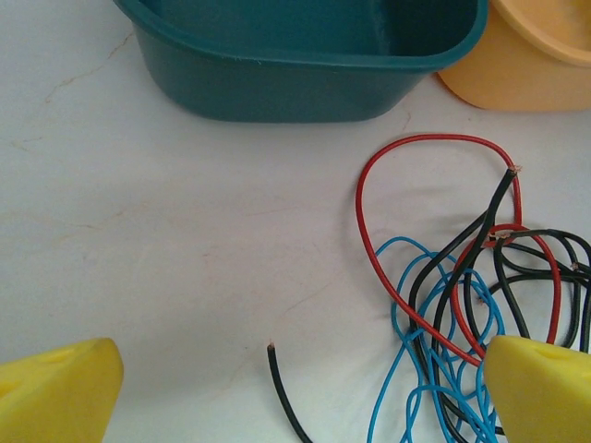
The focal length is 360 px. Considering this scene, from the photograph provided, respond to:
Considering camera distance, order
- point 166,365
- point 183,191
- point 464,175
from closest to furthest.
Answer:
point 166,365 → point 183,191 → point 464,175

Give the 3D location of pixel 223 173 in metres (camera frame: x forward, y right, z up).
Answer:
(0.178, -0.035, 0.024)

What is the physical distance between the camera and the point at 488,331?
0.607ft

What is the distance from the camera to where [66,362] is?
0.078 metres

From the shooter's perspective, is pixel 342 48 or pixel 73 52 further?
pixel 342 48

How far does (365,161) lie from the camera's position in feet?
0.656

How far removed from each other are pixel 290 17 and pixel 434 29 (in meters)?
0.083

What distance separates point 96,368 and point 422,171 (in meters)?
0.182

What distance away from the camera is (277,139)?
19.1cm

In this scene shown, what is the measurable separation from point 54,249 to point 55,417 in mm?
100

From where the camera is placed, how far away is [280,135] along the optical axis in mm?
192

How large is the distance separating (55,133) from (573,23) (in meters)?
0.353

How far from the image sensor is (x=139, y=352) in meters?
0.148

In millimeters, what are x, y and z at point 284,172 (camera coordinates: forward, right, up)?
(186, -6, 25)

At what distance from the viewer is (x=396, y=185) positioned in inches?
7.89

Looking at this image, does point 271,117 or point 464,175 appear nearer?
point 271,117

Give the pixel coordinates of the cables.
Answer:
(443, 305)

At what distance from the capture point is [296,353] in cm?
16.2
